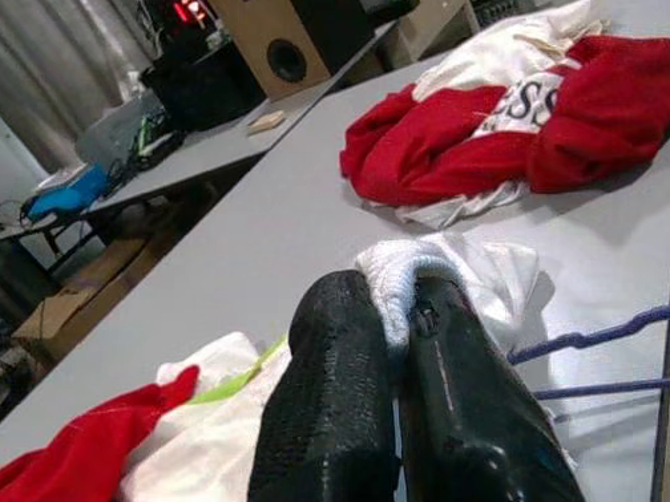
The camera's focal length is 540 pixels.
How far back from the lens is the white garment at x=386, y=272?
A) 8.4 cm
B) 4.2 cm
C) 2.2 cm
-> A
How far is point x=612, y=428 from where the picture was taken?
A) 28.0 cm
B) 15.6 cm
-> A
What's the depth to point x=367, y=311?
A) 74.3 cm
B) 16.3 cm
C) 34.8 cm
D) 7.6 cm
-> D
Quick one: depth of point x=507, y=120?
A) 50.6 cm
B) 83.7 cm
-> A
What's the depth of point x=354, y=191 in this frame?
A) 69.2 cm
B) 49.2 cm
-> A
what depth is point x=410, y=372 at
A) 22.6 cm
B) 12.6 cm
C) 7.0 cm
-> C
